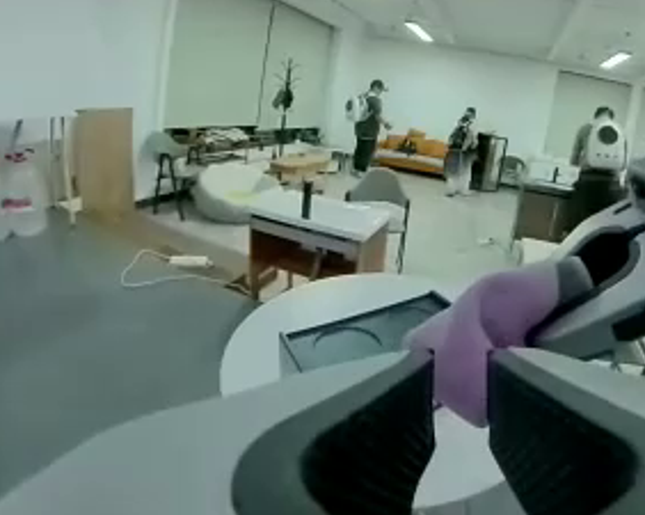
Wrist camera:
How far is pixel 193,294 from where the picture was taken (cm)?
176

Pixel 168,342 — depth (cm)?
143

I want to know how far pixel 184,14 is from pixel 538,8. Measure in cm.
389

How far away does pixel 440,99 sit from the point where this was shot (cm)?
430

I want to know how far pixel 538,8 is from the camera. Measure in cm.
274

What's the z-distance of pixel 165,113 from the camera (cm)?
332

